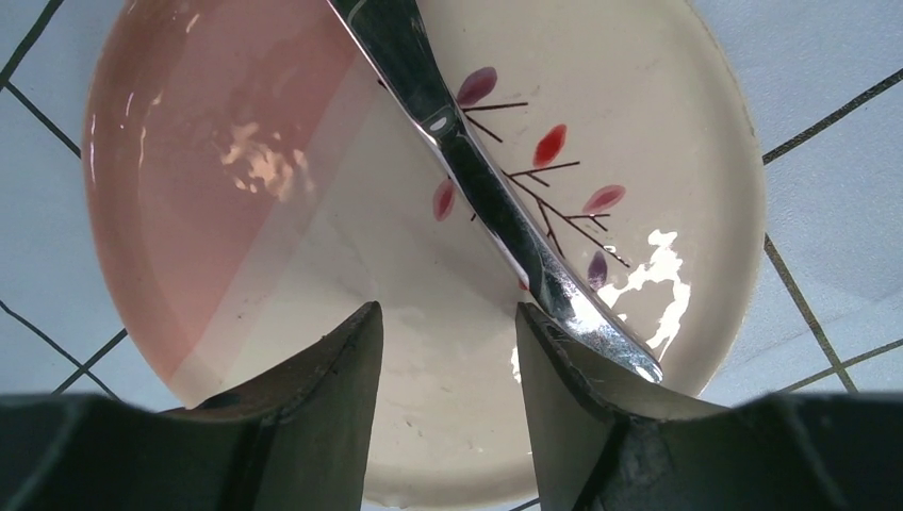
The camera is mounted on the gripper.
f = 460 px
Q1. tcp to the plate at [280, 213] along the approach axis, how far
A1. Measured along the approach axis, the fingertips are short of the plate by 2.4 cm.

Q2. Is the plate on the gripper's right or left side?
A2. To line up with the plate, the gripper must shift left.

